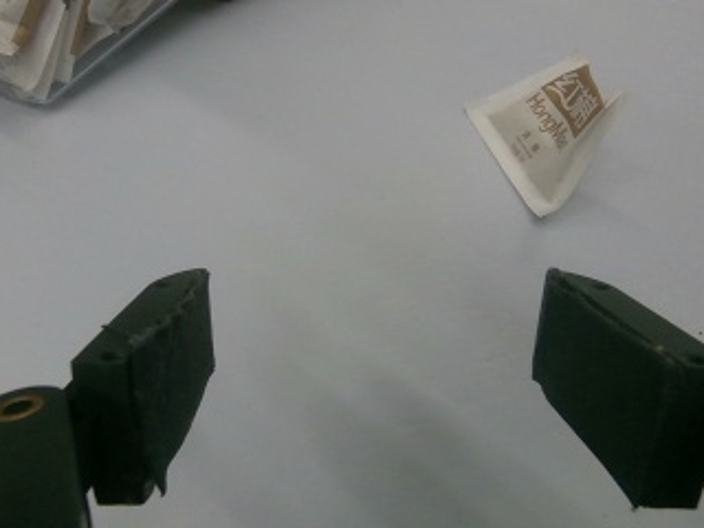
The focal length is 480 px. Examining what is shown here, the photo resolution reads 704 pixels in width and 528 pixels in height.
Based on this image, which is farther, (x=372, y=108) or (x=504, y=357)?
(x=372, y=108)

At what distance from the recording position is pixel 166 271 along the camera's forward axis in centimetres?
15.8

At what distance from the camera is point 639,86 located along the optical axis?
0.226 m

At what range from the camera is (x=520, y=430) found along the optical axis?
13.4 centimetres

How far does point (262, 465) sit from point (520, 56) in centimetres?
21.8

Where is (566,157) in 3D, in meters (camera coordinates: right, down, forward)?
(0.074, -0.037, 0.169)

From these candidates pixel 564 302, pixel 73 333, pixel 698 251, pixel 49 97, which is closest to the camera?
pixel 564 302

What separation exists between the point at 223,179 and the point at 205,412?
0.090 meters

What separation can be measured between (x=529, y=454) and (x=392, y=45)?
7.68 inches

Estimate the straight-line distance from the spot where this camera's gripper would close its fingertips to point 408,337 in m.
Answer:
0.041

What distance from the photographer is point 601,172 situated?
0.192 meters

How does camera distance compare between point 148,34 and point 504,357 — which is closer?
point 504,357

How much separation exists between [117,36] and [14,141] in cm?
6.7

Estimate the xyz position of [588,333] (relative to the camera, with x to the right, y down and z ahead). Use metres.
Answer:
(0.039, 0.012, 0.082)

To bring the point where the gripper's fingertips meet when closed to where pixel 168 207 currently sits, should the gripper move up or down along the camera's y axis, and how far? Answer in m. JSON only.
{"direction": "up", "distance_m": 0.027}

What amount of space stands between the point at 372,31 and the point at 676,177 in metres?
0.153

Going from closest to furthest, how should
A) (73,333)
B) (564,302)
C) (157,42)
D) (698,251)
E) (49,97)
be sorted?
(564,302)
(73,333)
(698,251)
(49,97)
(157,42)

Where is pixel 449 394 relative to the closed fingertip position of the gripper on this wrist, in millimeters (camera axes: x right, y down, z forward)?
(24, 31, 25)

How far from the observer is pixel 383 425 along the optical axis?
132 mm

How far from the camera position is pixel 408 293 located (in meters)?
0.157

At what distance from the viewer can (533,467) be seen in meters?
0.128

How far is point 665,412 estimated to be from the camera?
67 mm

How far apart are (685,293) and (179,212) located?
0.175 metres

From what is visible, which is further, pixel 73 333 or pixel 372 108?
pixel 372 108

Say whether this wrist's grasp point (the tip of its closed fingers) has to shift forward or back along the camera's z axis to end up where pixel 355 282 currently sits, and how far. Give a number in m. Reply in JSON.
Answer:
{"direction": "forward", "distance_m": 0.045}

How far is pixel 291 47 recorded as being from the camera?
235 mm

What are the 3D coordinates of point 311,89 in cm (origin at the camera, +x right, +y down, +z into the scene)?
(-1.9, -7.9, 21.6)
